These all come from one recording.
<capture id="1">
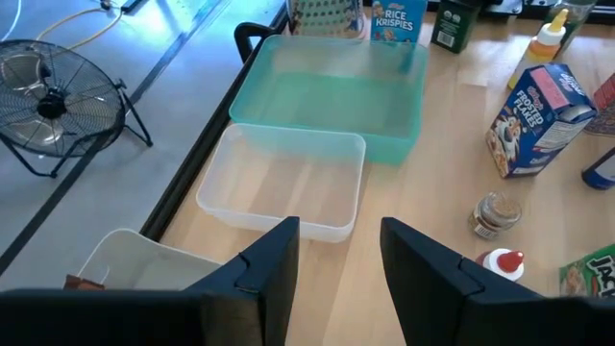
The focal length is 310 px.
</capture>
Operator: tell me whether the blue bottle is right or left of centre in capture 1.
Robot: right
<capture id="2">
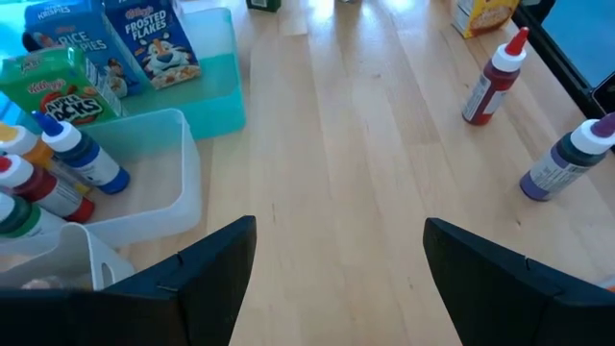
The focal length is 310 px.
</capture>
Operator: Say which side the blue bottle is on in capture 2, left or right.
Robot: left
